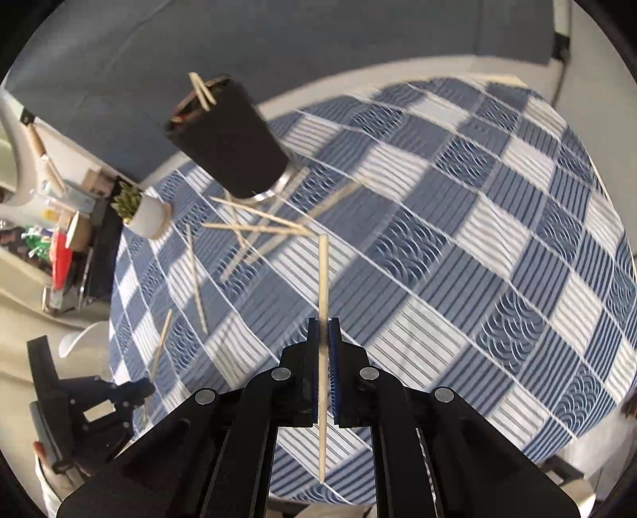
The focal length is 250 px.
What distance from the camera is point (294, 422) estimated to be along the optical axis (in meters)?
0.06

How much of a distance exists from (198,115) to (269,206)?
0.16 meters

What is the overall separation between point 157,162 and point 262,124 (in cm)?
43.9

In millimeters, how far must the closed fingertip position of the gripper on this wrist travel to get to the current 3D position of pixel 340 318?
123

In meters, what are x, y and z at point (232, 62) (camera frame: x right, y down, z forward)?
(-0.156, -0.367, 0.312)

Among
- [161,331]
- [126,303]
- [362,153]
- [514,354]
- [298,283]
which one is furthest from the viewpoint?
[126,303]

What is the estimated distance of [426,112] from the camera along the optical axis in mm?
288

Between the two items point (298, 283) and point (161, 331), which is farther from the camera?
point (161, 331)

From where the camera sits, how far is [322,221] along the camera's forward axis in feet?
0.96

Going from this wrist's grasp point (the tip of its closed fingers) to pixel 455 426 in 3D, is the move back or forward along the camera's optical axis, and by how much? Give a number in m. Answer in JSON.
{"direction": "back", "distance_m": 0.083}

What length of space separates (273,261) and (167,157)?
0.47 m

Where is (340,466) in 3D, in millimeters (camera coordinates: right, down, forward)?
(23, 214, 196)

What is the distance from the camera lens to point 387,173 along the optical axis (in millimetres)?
282

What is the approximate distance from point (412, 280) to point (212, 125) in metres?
0.26

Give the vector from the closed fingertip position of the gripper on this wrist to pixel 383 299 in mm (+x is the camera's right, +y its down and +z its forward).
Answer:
(64, -1, 111)

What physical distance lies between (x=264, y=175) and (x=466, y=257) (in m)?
0.26

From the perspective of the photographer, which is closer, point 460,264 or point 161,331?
point 460,264

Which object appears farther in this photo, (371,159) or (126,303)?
(126,303)

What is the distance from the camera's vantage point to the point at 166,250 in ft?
1.26

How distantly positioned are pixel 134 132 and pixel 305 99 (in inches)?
15.94

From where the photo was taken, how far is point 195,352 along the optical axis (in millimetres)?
297

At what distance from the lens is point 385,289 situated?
24.2cm

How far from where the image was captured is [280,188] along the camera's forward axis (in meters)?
0.33

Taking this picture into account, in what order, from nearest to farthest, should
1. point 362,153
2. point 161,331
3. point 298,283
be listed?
point 298,283 < point 362,153 < point 161,331

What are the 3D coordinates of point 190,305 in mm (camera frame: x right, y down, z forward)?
(-189, 60, 324)

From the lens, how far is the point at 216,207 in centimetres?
36.7

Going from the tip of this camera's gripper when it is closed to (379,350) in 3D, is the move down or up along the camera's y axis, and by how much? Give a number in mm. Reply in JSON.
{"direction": "down", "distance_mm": 48}
